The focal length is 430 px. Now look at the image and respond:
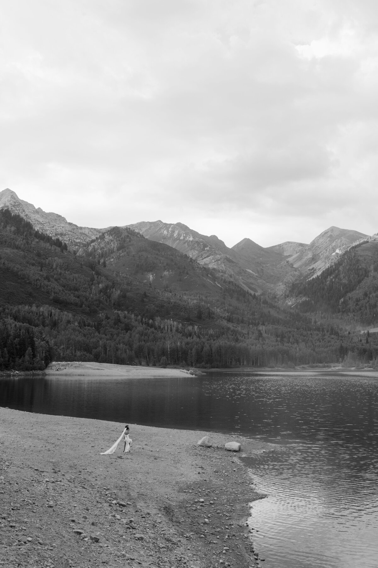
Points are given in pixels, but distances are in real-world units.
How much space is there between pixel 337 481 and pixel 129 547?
20225 mm

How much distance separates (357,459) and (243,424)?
24.6 m

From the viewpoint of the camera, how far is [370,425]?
60875 mm

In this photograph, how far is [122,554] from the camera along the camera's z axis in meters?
17.3

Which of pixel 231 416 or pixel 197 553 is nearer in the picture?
pixel 197 553

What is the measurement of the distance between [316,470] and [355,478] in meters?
3.44

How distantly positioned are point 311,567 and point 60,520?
1121 cm

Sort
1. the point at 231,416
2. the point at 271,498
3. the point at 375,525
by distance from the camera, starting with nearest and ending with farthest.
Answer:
the point at 375,525
the point at 271,498
the point at 231,416

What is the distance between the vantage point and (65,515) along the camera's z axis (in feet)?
64.3

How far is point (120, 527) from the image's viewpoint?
20.2m

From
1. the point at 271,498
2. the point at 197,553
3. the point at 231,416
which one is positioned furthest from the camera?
the point at 231,416

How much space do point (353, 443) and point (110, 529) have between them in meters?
35.9

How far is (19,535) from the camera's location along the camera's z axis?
16.0m

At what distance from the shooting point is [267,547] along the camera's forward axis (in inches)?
832

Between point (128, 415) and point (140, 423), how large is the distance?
923 centimetres

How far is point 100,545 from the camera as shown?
17.6 m

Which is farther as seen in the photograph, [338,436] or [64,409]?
[64,409]

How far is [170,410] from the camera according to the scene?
254 ft

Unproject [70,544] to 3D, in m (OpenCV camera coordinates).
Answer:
(-4.62, 10.10, 16.78)

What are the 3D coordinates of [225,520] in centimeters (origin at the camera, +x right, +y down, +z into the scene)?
(204, 1323, 2416)

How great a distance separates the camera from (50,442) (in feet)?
124

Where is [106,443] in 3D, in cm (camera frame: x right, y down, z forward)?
(-781, 1502, 4078)

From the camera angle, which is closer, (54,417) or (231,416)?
(54,417)
